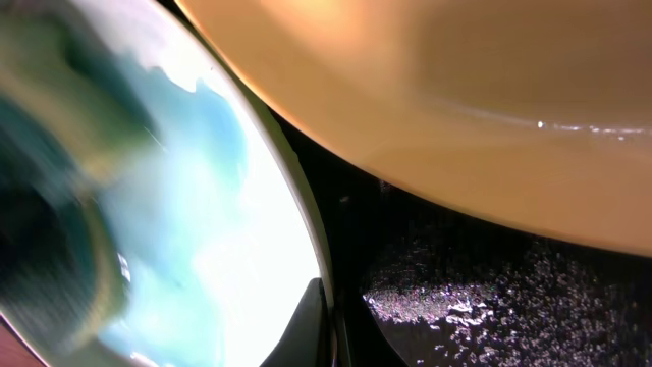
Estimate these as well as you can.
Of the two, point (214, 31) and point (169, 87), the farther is point (169, 87).
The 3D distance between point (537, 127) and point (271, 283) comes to 0.087 m.
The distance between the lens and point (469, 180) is 0.067 m.
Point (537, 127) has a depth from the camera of 0.064 m.
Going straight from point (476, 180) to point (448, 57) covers 0.025 m.
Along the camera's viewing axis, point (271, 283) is 0.110 m out.
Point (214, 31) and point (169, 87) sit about 0.035 m from each other.
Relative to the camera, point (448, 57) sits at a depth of 0.064 m.
